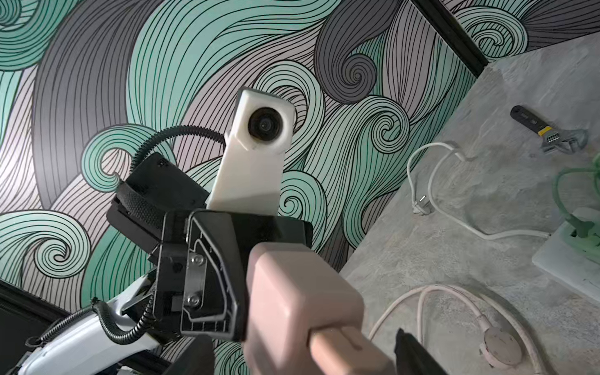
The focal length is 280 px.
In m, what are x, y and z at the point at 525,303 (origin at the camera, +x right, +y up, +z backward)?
(0.262, -0.127, -0.319)

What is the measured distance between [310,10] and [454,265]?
0.558 meters

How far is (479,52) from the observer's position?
67.2 centimetres

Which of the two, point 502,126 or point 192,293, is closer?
point 192,293

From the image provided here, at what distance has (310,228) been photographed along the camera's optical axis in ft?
0.585

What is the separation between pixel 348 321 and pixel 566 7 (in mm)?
680

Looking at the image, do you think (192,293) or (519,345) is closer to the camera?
(192,293)

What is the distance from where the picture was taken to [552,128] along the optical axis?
0.411 metres

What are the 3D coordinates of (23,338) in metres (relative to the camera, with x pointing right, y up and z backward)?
(-0.607, -0.311, -0.608)

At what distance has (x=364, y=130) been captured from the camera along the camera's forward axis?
0.684 meters

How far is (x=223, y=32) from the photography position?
58.9 centimetres

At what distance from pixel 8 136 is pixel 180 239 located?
630 millimetres

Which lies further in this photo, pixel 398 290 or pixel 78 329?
pixel 398 290

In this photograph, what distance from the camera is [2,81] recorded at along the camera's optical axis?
52.9 centimetres

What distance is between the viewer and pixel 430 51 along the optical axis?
68.1 centimetres

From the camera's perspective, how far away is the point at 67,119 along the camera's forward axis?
1.836ft

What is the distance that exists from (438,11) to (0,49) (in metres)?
0.898

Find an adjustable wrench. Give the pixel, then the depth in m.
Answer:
(544,132), 0.417 m
